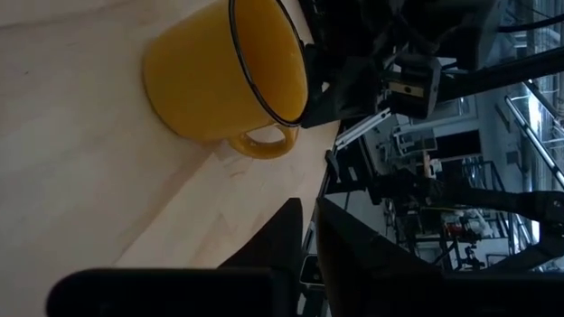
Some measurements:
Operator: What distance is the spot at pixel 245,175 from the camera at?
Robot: 33.1 cm
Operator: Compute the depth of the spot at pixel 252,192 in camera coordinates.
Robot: 33.9 cm
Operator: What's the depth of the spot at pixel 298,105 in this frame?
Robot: 25.2 cm
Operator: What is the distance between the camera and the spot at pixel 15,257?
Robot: 14.6 cm
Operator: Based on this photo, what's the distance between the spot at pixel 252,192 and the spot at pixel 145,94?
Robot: 15.9 cm
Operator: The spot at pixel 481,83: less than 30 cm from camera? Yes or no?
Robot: no
